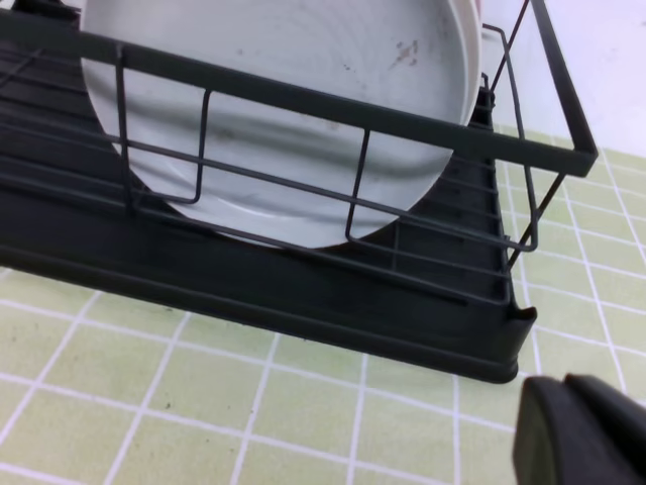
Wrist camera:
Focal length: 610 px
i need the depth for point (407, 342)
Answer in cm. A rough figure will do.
I'd estimate 31 centimetres.
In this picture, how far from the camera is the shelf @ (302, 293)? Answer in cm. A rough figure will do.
The camera is 33 centimetres from the shelf @ (302, 293).
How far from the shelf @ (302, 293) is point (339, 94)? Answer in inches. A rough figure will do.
I get 4 inches.
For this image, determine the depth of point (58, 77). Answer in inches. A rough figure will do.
I'd estimate 17 inches.
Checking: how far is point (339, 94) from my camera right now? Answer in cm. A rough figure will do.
Depth: 33 centimetres.
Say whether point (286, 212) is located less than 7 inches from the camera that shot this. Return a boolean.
False
